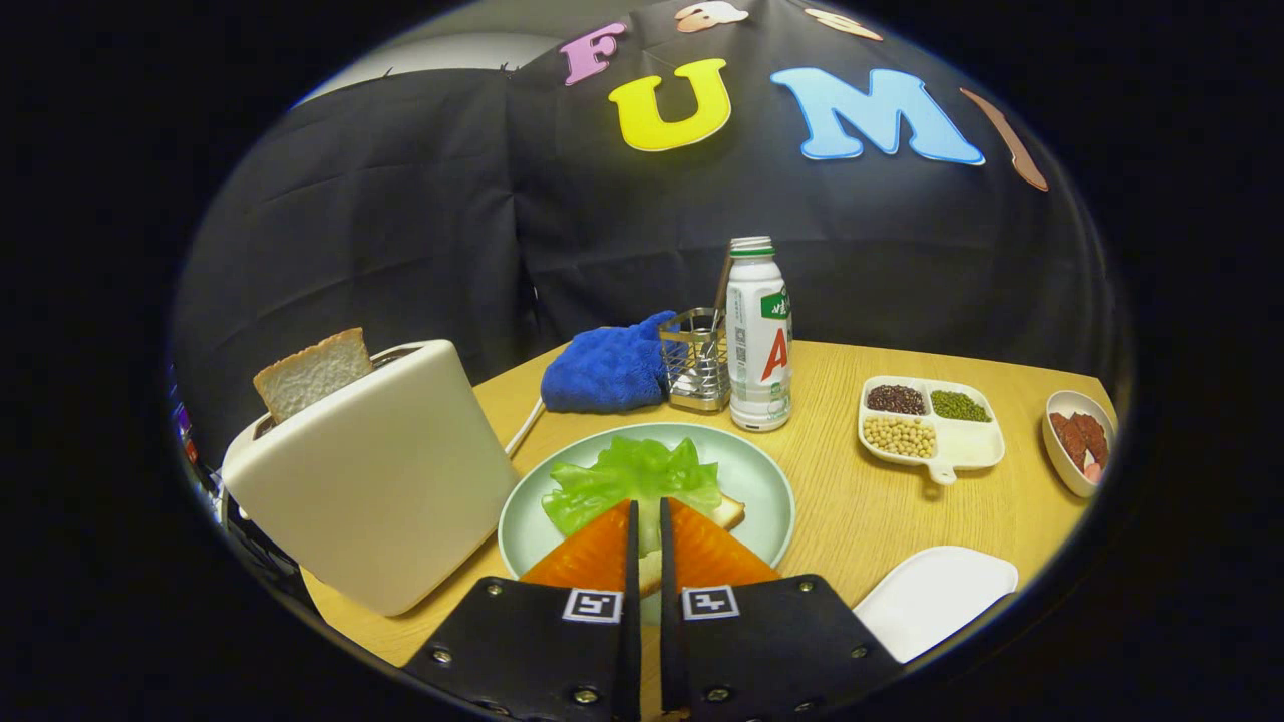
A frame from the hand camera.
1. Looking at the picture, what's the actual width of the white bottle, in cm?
5.3 cm
